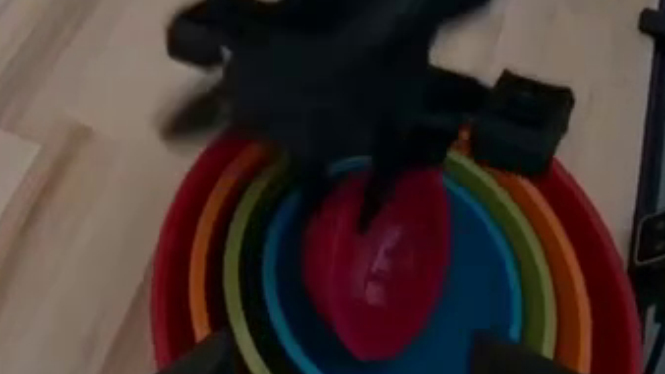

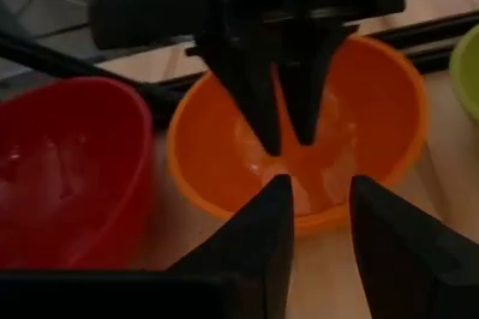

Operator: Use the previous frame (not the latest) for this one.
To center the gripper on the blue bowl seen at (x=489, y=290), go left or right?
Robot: right
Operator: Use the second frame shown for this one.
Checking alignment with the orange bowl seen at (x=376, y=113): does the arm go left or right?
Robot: right
